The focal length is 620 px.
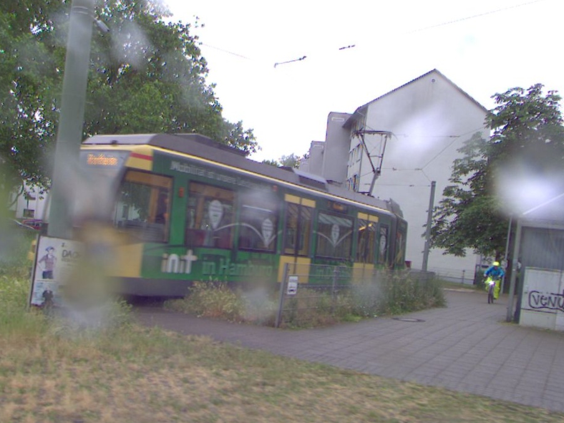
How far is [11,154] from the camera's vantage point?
35.7 metres

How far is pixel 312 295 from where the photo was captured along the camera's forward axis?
1223cm

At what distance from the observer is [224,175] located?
514 inches

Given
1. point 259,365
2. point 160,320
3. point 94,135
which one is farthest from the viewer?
point 94,135

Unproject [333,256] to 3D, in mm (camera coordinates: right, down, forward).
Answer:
(1395, 1203, 17399)

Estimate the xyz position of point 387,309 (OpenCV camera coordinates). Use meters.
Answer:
(2.60, 2.38, 15.73)

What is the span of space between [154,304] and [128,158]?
9.14 feet

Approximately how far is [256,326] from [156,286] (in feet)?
7.23

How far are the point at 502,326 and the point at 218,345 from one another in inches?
351

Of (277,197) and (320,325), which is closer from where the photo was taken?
(320,325)

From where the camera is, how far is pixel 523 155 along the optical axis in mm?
39132

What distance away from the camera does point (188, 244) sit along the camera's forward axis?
12.2 meters

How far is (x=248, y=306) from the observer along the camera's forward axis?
1108cm

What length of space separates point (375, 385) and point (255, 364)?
1365mm

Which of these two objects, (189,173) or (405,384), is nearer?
(405,384)

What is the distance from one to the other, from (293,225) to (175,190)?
16.2 feet

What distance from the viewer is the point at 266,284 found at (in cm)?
1450

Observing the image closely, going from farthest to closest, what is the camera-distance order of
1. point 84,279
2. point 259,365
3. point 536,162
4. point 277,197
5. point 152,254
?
1. point 536,162
2. point 277,197
3. point 152,254
4. point 84,279
5. point 259,365

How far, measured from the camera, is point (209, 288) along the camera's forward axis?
12058 millimetres

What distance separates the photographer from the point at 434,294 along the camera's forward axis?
21407mm

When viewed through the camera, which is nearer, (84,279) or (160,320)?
(84,279)

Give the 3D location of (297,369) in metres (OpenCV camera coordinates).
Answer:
(0.16, 1.77, 7.11)

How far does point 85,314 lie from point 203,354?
6.32 ft
